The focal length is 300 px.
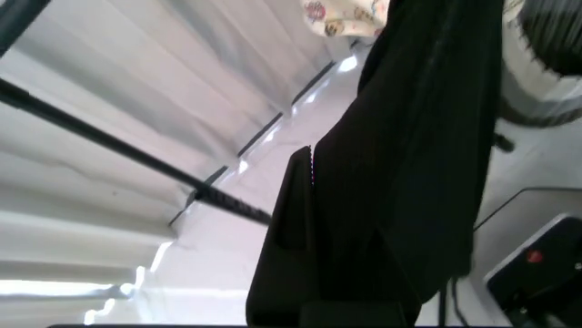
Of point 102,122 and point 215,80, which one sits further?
point 215,80

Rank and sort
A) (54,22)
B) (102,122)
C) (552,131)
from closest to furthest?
(54,22) < (552,131) < (102,122)

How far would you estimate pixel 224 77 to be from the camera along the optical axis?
1319mm

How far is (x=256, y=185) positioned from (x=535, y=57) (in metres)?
1.158

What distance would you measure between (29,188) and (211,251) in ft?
2.565

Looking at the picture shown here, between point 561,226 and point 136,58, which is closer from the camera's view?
point 561,226

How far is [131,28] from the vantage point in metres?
1.010

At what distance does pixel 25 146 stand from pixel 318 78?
1272 mm

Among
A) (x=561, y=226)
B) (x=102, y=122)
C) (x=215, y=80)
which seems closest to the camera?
(x=561, y=226)

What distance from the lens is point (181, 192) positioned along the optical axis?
1.589 meters

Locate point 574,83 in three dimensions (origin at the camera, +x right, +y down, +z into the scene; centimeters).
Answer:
(64.9, -18.6, 66.3)

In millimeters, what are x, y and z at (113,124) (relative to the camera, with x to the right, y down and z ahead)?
(-697, -160, 1153)

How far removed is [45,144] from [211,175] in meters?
0.725

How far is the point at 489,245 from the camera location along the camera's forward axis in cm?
75.9

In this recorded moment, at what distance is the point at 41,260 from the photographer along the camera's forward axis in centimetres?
122.2

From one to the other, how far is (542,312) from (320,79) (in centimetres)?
124.1

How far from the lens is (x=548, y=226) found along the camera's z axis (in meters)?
0.714

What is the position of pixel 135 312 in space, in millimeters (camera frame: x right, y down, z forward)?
(-812, 778, 1537)

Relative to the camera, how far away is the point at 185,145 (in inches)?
52.97

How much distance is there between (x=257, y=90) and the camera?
1366 millimetres

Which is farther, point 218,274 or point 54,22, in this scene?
point 218,274

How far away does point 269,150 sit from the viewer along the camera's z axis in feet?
5.035

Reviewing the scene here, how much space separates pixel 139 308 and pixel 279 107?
1.281m
